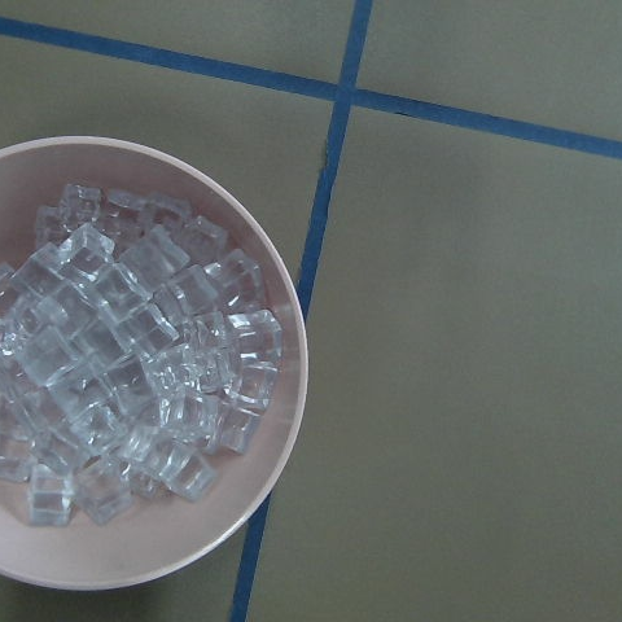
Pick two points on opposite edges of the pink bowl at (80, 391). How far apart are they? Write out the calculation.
True size: about 20.1 cm
Opposite edges: (80, 138), (80, 588)
Size in the image = 588 - 138 = 450 px
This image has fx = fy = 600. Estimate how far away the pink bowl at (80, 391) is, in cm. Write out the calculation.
Distance from the camera = focal length * true size / size in the image = 600 * 20.1 / 450 = 26.8 cm
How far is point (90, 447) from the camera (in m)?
0.31
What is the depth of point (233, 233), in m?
0.30
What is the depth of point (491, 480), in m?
0.36
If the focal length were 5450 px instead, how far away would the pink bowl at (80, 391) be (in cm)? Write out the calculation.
Distance from the camera = focal length * true size / size in the image = 5450 * 20.1 / 450 = 243.4 cm
